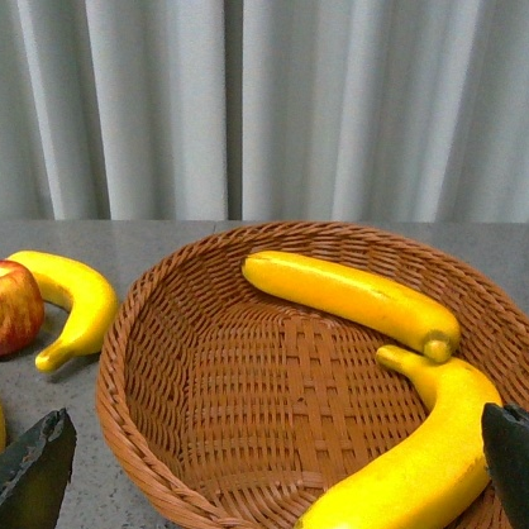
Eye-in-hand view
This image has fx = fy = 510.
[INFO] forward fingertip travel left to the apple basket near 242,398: 7 inches
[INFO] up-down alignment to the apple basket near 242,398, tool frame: down: 6 inches
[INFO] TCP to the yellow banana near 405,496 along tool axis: 3 inches
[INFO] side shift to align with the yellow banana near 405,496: right: 3 inches
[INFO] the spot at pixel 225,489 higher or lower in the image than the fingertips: lower
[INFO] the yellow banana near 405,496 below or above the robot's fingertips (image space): below
